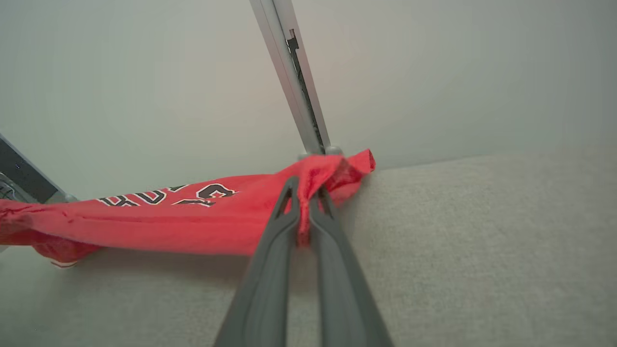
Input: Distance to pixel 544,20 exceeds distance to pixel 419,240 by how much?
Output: Around 5.3 inches
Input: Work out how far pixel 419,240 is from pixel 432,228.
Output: Around 0.7 inches
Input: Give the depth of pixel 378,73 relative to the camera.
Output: Around 17.0 inches
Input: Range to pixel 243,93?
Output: Around 19.3 inches
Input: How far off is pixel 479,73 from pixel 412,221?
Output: Around 13.9 inches
